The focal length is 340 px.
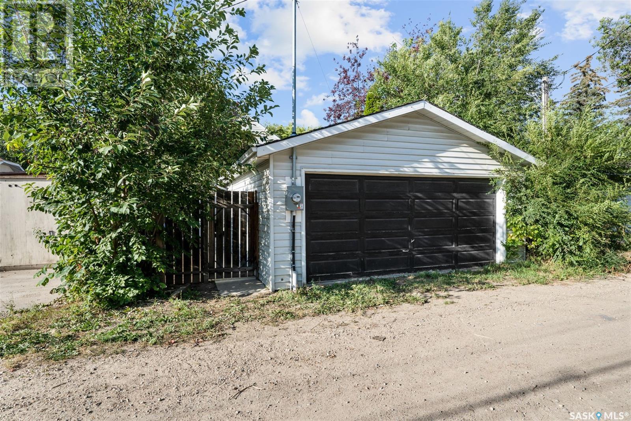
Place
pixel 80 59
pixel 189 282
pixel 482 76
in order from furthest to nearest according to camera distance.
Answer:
pixel 482 76
pixel 189 282
pixel 80 59

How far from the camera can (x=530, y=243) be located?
7672 millimetres

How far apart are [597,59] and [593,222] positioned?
21568mm

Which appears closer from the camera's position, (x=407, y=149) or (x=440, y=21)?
(x=407, y=149)

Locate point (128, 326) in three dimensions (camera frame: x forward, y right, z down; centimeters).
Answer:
(411, -228, 141)

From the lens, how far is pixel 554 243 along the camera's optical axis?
708 centimetres

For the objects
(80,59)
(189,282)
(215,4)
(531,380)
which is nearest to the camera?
(531,380)

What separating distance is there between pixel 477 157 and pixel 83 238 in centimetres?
746

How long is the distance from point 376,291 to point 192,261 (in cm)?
340

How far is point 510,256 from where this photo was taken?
7676 mm

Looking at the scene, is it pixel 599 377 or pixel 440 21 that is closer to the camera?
pixel 599 377

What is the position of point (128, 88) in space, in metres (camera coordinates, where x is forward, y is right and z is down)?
(4.39, -2.43, -1.58)

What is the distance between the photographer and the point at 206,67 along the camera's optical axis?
5.91m

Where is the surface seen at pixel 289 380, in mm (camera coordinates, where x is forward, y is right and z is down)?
(2908, -226, 1466)

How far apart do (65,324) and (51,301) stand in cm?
151

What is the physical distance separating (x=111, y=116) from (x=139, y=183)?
3.19 ft

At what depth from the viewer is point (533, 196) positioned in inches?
286

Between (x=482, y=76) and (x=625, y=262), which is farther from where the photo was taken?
(x=482, y=76)

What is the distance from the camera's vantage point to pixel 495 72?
15.3m

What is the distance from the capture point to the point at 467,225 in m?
7.44

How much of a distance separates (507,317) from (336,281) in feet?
9.39

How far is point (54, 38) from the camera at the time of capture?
456 cm

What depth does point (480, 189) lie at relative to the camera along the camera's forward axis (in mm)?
7535
